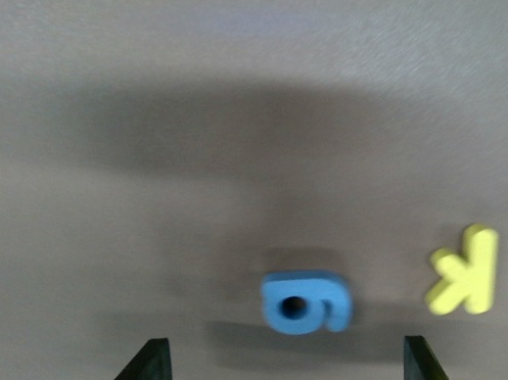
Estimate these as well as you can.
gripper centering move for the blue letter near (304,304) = 0.7 centimeters to the right; 2.0 centimeters up.
